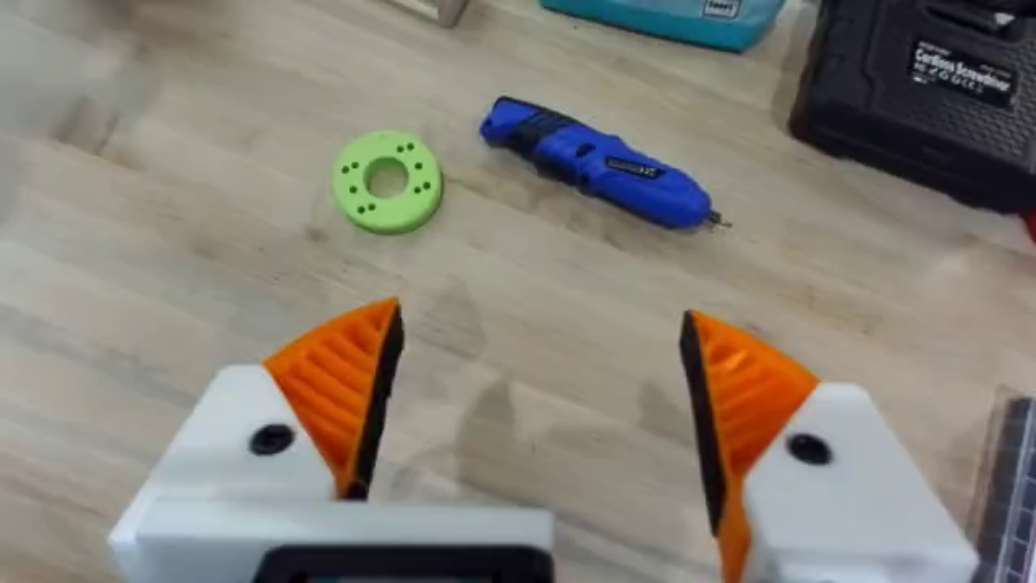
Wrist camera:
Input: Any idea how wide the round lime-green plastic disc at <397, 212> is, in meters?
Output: about 0.089 meters
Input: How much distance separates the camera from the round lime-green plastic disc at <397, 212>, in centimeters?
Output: about 49.0 centimeters
